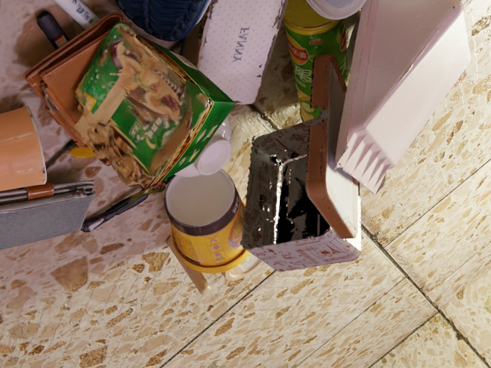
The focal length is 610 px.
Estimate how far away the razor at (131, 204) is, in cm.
78.6
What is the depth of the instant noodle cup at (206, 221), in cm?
81.5
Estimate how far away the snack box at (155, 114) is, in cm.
56.9
